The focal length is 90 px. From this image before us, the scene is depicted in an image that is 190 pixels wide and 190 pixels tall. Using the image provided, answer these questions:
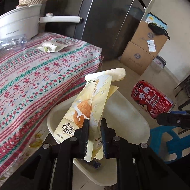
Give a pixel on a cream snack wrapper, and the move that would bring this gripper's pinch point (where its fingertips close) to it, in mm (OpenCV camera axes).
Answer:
[87, 105], offset (-11, -25, 3)

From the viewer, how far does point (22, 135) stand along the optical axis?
99 millimetres

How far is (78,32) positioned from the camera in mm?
400

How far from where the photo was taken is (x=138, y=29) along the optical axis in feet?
2.148

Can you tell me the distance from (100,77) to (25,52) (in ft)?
0.898

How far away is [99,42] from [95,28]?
0.138 m

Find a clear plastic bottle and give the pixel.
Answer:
(7, 44)

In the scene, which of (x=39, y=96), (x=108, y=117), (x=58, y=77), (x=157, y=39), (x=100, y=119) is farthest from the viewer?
(x=157, y=39)

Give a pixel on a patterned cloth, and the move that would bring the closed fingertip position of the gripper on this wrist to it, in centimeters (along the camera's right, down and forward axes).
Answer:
(24, 81), offset (-14.9, -6.9, 1.8)

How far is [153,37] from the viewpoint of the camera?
0.619 meters

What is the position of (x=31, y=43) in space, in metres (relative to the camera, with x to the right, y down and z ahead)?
(-0.255, -0.215, 0.251)

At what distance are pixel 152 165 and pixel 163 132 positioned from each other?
0.526 m

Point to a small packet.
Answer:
(49, 47)

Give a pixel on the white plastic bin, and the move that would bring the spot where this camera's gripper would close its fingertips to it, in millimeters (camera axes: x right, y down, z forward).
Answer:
(134, 117), offset (132, 33, 144)

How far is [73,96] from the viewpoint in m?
0.222

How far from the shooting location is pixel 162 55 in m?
1.648

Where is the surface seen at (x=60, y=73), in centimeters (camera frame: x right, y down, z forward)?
(-7.5, -4.6, 18.0)

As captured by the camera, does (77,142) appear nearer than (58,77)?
Yes

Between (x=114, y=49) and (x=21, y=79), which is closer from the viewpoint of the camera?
(x=21, y=79)

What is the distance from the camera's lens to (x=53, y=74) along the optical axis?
0.176 meters

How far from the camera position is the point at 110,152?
0.204 ft

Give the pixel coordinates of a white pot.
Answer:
[19, 22]

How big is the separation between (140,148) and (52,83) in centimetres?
17.0
